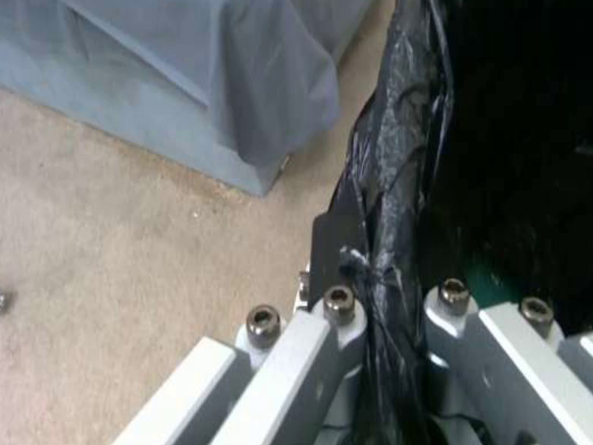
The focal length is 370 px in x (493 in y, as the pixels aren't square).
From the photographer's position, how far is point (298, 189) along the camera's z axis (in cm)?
57.2

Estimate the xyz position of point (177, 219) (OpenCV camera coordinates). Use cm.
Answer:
(-18.4, -0.4, 59.4)

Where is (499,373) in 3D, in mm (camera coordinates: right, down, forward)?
(43, 24, 75)

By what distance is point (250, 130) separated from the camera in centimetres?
42.4

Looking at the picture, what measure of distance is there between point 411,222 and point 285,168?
49.8 cm

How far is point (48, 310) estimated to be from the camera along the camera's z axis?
1.843 ft

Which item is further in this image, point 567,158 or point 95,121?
point 95,121

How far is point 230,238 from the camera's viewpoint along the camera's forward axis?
1.830 feet

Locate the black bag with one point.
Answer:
(398, 162)

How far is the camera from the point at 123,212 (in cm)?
62.3

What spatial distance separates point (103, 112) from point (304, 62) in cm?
42.7

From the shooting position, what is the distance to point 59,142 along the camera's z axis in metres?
0.742

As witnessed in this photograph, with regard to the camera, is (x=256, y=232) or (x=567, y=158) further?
(x=256, y=232)

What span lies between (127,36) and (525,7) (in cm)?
40.6

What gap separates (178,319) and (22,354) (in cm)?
22.1

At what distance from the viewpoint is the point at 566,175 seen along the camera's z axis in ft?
0.690

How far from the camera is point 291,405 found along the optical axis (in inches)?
2.80

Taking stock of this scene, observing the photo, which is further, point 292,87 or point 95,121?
point 95,121
